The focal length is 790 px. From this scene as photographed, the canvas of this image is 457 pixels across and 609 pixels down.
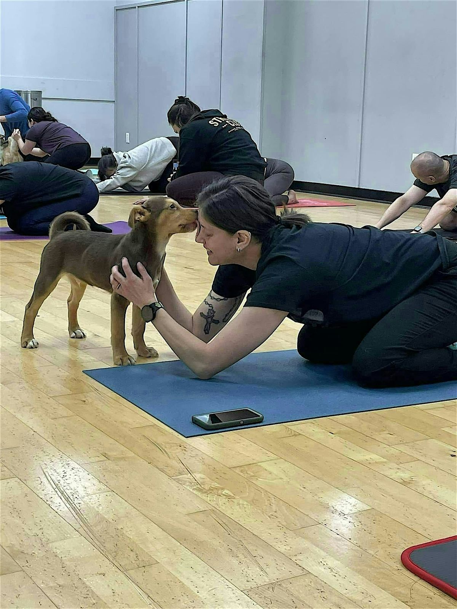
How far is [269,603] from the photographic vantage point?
1.42 meters

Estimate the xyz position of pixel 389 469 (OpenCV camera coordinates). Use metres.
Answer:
(0.42, 0.43, 2.06)

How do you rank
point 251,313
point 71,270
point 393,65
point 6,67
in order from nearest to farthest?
point 251,313 → point 71,270 → point 393,65 → point 6,67

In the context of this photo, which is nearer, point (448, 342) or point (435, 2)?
point (448, 342)

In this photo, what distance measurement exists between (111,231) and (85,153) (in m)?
2.33

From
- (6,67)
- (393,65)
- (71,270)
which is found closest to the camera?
(71,270)

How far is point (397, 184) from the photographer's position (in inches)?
363

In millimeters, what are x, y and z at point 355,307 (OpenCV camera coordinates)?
(425, 10, 2633)

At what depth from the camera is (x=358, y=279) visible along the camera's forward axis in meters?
2.58

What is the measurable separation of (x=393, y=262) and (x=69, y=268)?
1.22 meters

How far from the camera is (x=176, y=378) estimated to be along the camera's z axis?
2.74 meters

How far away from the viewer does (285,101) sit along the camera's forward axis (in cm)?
1061

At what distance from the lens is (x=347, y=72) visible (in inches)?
378

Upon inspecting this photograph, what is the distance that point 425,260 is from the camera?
8.82 ft

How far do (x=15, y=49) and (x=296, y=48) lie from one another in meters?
4.79

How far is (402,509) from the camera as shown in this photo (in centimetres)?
182

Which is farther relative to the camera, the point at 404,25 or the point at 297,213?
the point at 404,25

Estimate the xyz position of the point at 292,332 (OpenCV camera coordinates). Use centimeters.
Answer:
(29, 13, 355)

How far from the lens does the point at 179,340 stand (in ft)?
8.40

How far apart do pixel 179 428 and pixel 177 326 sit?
43 centimetres

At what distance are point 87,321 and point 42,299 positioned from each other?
0.54 meters

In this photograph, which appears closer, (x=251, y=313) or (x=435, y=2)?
(x=251, y=313)

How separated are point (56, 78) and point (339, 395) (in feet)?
37.4
